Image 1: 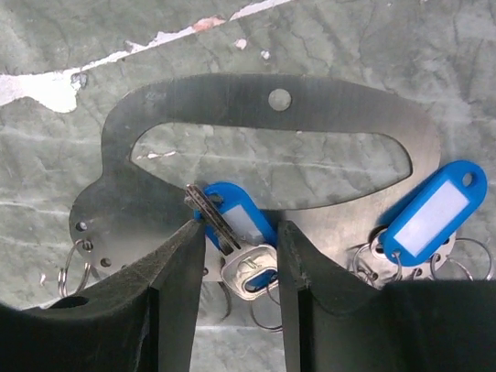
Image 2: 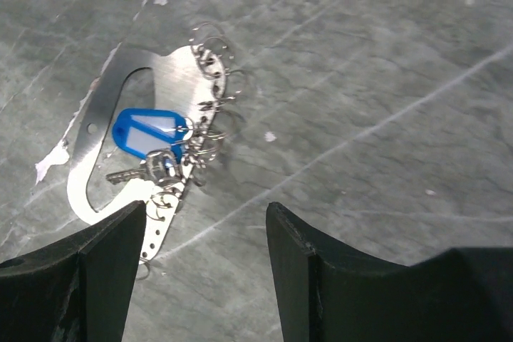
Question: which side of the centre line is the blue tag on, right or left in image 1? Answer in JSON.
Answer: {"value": "right"}

